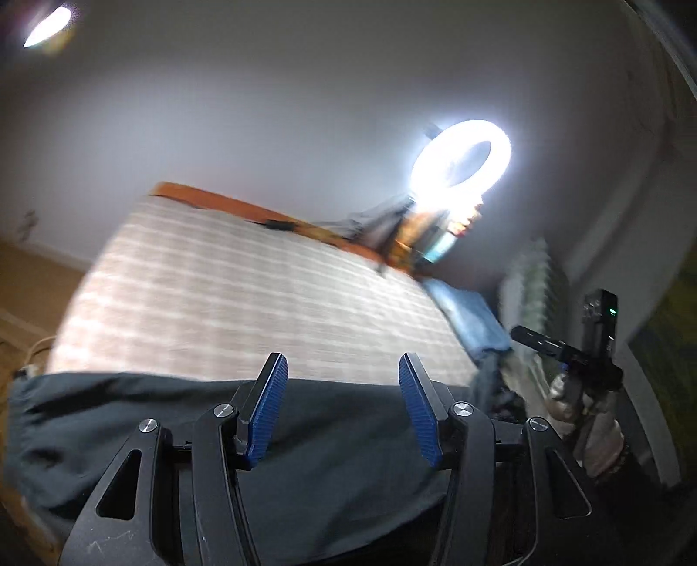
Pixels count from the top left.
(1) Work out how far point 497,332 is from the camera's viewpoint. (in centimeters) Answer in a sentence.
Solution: Looking through the camera, point 497,332 is about 68.3 cm away.
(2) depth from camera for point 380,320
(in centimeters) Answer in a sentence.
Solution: Along the camera's viewing axis, point 380,320 is 48.1 cm out.
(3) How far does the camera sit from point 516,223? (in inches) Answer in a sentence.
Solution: Looking through the camera, point 516,223 is about 30.0 in away.
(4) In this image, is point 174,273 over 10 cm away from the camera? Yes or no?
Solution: Yes.
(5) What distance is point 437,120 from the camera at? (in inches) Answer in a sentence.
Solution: The estimated depth of point 437,120 from the camera is 19.0 in.
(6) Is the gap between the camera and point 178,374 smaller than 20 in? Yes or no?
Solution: Yes.
